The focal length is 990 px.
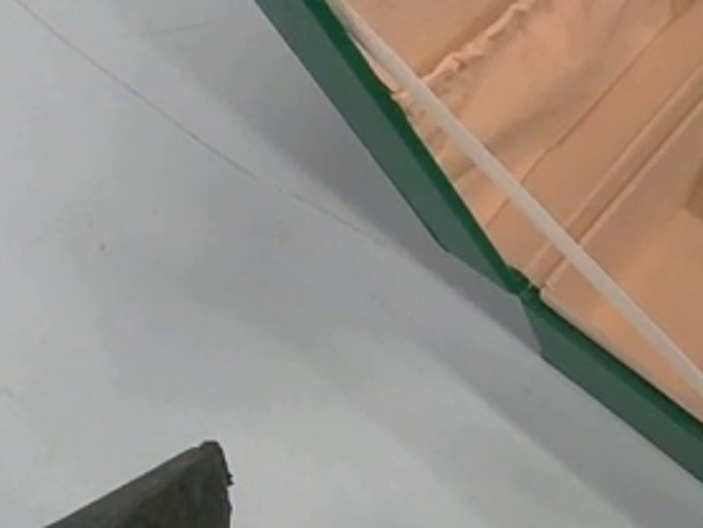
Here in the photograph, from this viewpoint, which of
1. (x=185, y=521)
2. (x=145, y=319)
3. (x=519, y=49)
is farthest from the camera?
(x=145, y=319)

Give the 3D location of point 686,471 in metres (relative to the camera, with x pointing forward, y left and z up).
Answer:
(0.275, -0.098, -0.061)

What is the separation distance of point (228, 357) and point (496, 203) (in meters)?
0.121

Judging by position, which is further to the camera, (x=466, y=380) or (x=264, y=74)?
(x=264, y=74)

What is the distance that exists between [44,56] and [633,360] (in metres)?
0.264

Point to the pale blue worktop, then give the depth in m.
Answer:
(84, 198), 0.370 m

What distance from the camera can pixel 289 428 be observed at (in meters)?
0.317

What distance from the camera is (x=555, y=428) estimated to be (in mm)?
292

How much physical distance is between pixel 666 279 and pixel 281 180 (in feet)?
0.446

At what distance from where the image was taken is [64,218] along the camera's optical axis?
1.212 ft

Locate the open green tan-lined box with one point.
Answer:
[466, 185]

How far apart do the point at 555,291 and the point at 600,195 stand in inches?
1.09

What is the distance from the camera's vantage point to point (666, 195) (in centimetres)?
27.2

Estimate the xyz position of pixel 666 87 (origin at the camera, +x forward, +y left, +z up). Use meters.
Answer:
(0.253, -0.082, 0.046)

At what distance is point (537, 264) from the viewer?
0.812 ft

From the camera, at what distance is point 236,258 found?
34.4 centimetres

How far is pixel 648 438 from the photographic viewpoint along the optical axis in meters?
0.276

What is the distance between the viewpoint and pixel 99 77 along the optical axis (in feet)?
1.270
